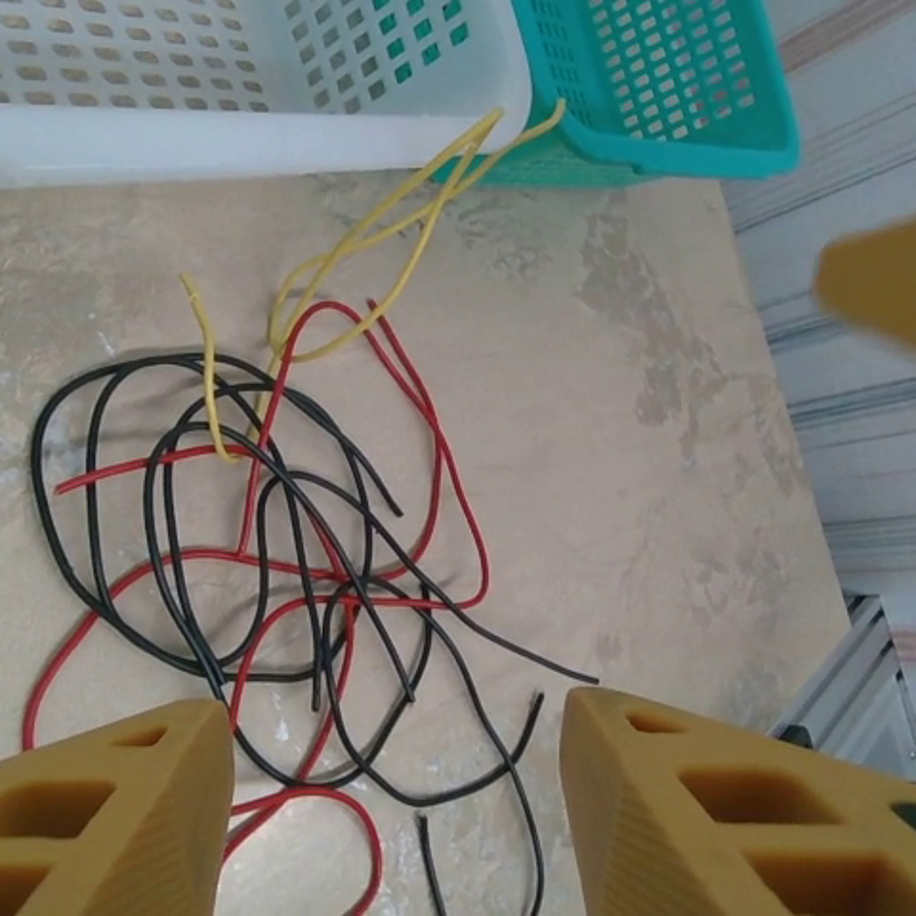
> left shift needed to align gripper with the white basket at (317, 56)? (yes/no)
Yes
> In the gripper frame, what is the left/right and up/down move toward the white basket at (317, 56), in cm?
Left 3 cm, up 9 cm
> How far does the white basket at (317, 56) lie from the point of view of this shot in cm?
Around 32 cm
